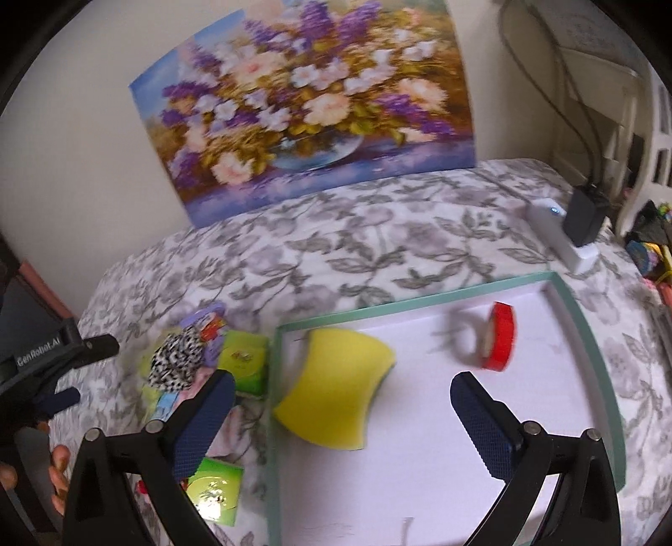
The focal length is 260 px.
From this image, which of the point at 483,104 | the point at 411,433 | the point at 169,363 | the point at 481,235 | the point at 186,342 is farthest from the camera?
the point at 483,104

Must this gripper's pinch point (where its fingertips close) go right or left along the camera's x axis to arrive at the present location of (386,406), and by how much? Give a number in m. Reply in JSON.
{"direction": "right", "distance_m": 0.037}

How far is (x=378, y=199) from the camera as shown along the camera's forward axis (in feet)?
1.26

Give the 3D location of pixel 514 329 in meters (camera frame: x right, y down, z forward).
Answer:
(0.126, 0.024, 0.155)

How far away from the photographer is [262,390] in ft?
0.75

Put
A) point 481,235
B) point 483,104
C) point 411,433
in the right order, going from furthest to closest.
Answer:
point 483,104 > point 481,235 > point 411,433

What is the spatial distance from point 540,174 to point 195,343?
61.3 cm

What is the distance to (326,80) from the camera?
301mm

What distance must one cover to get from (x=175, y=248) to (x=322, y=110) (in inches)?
16.55

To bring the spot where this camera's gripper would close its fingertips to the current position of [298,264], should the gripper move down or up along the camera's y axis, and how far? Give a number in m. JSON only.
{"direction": "up", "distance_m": 0.078}

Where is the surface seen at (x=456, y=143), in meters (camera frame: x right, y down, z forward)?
(0.202, -0.265, 0.358)

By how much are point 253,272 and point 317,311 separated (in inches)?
4.97

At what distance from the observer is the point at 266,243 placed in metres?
0.39

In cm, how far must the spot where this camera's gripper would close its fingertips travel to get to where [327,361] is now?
7.9

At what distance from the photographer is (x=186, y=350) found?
23.7 centimetres

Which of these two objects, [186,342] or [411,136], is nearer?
[186,342]

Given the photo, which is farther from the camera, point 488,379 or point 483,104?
point 483,104

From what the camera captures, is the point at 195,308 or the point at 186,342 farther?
the point at 195,308

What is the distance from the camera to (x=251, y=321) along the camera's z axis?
29.9 cm

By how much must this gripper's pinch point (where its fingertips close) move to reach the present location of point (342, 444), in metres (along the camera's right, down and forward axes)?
(0.001, 0.070, 0.035)

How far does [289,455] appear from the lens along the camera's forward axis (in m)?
0.19

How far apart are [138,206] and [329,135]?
0.53 metres

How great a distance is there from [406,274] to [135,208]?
0.69 metres

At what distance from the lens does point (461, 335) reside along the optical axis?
219mm

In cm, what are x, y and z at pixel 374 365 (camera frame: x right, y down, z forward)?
(2.7, 5.4, 19.4)

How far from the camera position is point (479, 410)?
0.08 metres

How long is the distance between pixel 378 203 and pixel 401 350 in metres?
0.24
